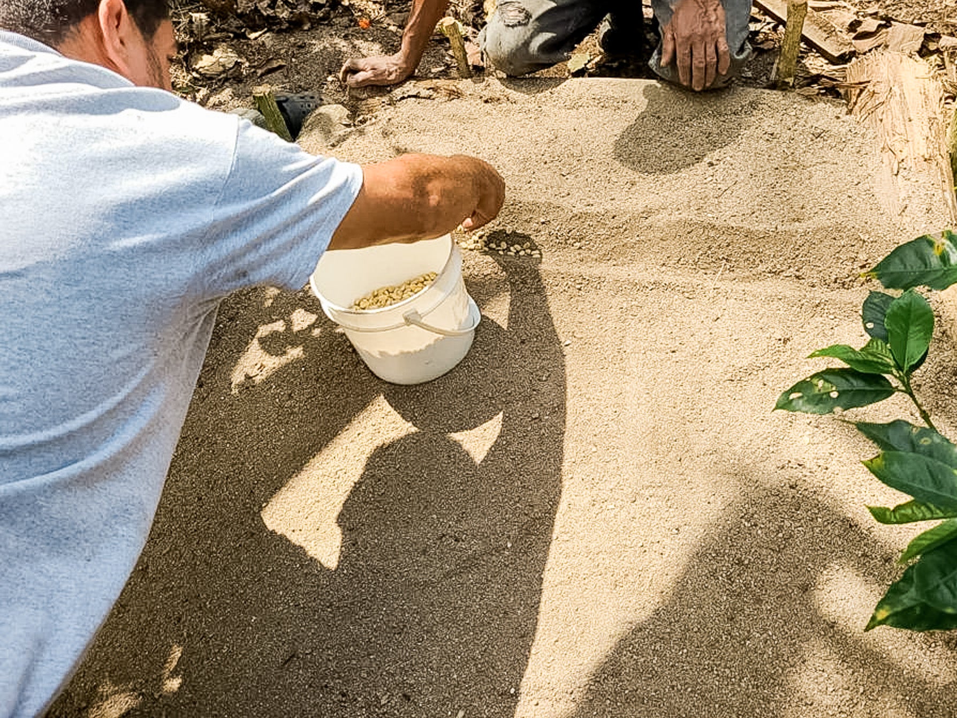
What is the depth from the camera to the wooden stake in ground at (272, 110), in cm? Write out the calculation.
Edges: (263, 85), (286, 140)
Actual size across the line of sight ≈ 19.9 cm
Size in pixels = √((286 - 263)² + (140 - 85)²) = 60 px
Focal length ≈ 800 px
Distance = focal length · actual size / size in pixels = 800 · 19.9 / 60 = 265.3 cm
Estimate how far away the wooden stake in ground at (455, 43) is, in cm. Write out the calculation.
Edges: (445, 17), (471, 77)
Actual size across the line of sight ≈ 22.3 cm
Size in pixels = √((471 - 445)² + (77 - 17)²) = 65 px
Distance = focal length · actual size / size in pixels = 800 · 22.3 / 65 = 274.5 cm
